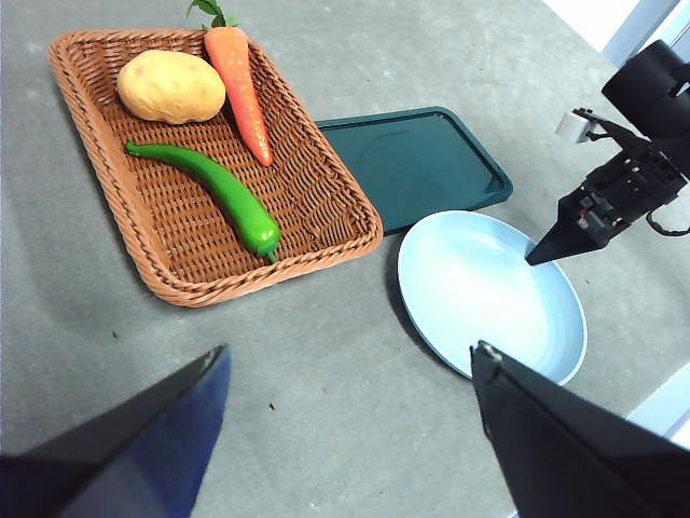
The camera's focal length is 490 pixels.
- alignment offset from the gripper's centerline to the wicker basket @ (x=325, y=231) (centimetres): 2.5 left, 5.8 down
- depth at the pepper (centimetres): 40.9
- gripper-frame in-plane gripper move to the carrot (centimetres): 10.6 left, 6.7 up
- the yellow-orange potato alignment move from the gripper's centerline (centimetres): 15.7 left, 6.2 up
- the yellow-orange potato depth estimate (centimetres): 42.3
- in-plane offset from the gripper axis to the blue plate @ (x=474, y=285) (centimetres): 12.1 right, 12.3 down
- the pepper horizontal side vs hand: left
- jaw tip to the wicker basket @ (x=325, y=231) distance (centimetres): 31.2
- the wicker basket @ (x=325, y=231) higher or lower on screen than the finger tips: higher
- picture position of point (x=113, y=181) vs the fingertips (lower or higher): higher
